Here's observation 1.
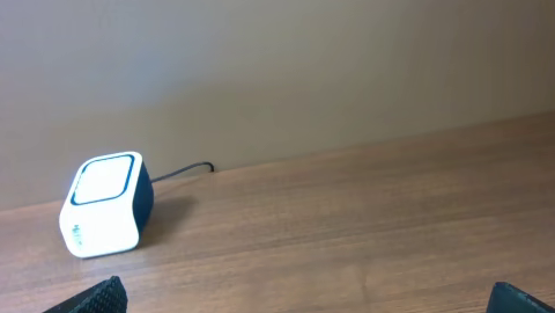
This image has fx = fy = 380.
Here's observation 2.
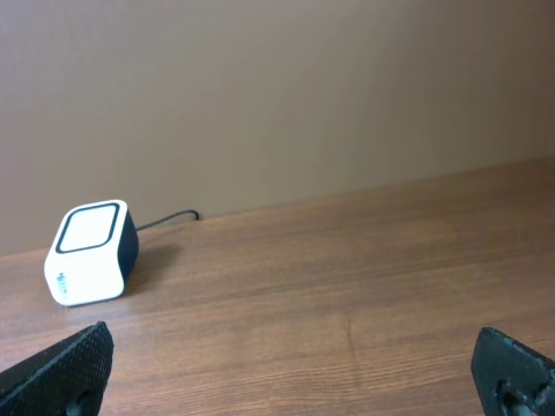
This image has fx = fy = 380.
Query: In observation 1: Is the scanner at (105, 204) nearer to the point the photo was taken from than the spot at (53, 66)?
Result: Yes
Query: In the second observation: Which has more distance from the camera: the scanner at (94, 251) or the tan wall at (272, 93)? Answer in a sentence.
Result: Given the tan wall at (272, 93) and the scanner at (94, 251), the farther one from the lens is the tan wall.
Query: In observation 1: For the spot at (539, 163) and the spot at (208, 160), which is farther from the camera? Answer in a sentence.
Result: Between the spot at (539, 163) and the spot at (208, 160), the greater distance from the camera belongs to the spot at (208, 160).
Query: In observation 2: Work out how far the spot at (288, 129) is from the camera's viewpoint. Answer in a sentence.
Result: The spot at (288, 129) is at a depth of 22.9 inches.
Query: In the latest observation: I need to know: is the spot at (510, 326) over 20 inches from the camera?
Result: No
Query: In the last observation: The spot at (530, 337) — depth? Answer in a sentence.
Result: The estimated depth of the spot at (530, 337) from the camera is 11.9 inches.
